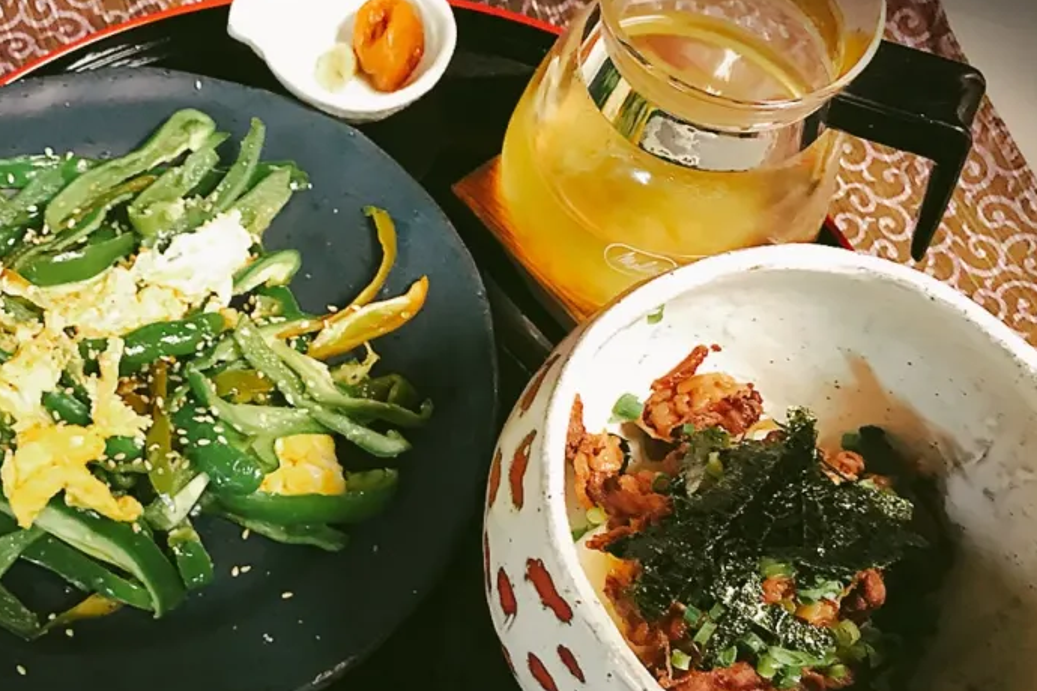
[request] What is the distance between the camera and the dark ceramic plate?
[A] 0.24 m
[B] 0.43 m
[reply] [B] 0.43 m
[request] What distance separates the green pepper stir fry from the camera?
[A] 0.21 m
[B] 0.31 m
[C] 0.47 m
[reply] [C] 0.47 m
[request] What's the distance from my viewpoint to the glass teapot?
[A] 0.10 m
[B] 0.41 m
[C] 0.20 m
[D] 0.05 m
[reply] [B] 0.41 m
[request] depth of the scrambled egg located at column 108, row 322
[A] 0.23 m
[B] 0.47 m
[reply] [B] 0.47 m
